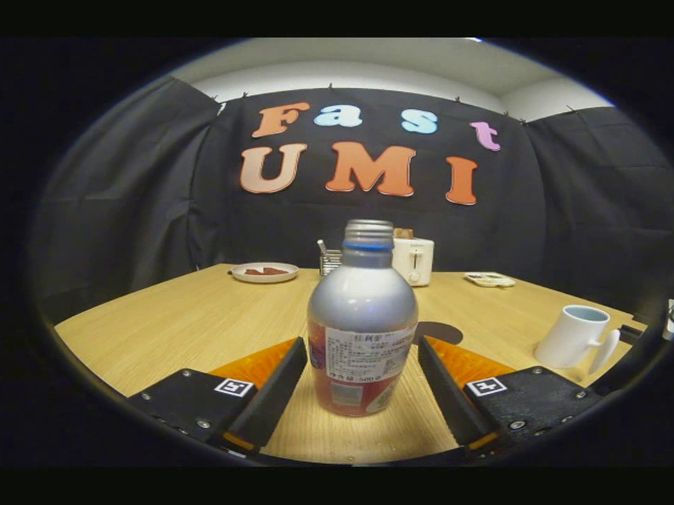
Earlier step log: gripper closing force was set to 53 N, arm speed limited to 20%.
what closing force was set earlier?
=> It was 53 N
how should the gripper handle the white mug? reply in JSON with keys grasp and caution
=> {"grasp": "close on the handle or the outer wall", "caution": "keep it upright and go gently, it could chip or spill"}
Less than 1100 millimetres from the camera: is that where the small flat dish near column 490, row 279 is?
=> yes
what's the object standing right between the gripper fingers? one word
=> Bottle
From the camera's point of view, which is nearer: the wooden table near column 182, row 322 or the white toaster near column 413, row 259?
=> the wooden table
Is it more than 62 millimetres from the camera to the silver bottle near column 361, row 301?
=> yes
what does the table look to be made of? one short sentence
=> It looks like light-coloured wood or a wood-effect laminate.
